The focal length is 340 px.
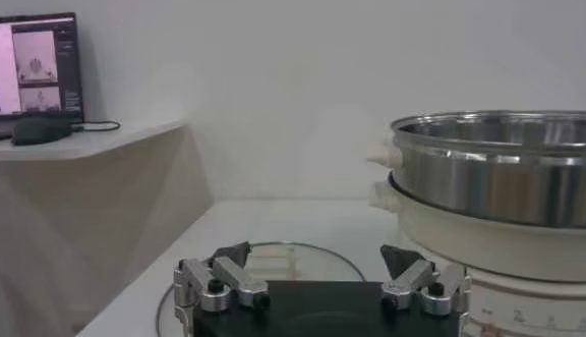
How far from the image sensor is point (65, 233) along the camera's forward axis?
0.98m

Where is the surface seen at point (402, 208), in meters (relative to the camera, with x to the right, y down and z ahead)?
(0.131, 0.047, 0.396)

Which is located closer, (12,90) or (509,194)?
(509,194)

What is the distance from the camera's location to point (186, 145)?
33.48 inches

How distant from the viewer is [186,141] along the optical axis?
0.85m

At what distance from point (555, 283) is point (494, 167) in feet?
0.40

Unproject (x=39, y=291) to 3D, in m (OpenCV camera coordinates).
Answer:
(-0.785, 0.380, 1.051)

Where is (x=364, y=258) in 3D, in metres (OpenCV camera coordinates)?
(0.118, 0.147, 0.548)

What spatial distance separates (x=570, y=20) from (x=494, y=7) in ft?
0.46

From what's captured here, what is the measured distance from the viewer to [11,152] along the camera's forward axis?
0.52 metres

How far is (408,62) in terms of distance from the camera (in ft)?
2.32

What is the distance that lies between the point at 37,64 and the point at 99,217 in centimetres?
41.6

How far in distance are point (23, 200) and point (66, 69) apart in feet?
1.39

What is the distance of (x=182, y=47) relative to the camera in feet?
2.61

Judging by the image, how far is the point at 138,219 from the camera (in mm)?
926

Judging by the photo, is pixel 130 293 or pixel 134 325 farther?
pixel 130 293

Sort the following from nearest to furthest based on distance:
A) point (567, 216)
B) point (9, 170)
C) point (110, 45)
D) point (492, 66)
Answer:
point (567, 216) → point (492, 66) → point (110, 45) → point (9, 170)

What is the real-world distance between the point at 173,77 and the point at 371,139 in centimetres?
49.8

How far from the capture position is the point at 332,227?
2.177ft

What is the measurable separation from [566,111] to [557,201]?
263 millimetres

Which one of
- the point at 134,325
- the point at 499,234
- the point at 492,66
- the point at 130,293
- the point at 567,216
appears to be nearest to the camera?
the point at 567,216

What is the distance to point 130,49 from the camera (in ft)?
2.68

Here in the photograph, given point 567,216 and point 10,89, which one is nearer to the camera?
point 567,216
